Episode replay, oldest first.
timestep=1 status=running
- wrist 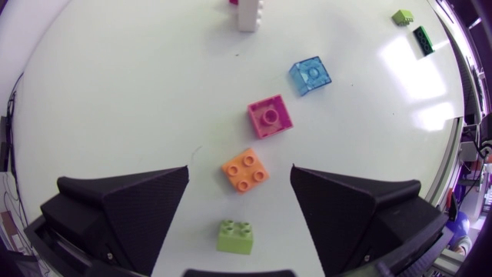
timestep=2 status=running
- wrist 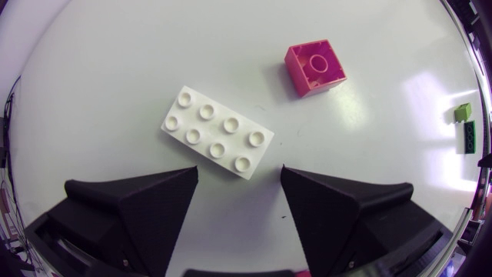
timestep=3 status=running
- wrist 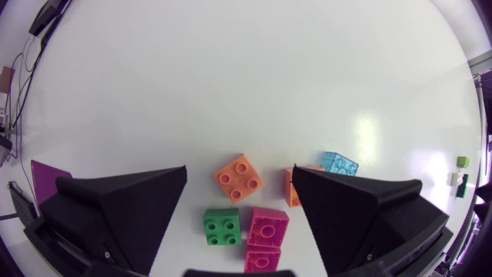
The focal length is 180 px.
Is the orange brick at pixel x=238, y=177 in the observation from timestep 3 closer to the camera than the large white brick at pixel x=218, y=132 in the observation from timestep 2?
nope

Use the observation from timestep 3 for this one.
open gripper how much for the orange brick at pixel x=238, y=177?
about 3.2 centimetres

